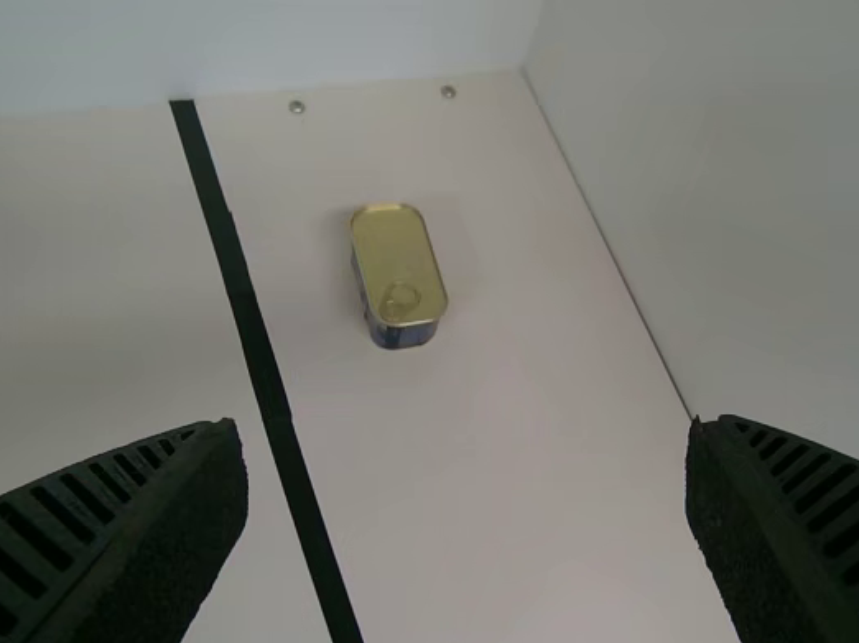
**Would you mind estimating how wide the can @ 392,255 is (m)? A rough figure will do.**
0.06m

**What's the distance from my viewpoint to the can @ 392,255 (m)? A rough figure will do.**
0.47m

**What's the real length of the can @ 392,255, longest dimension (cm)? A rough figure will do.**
11cm

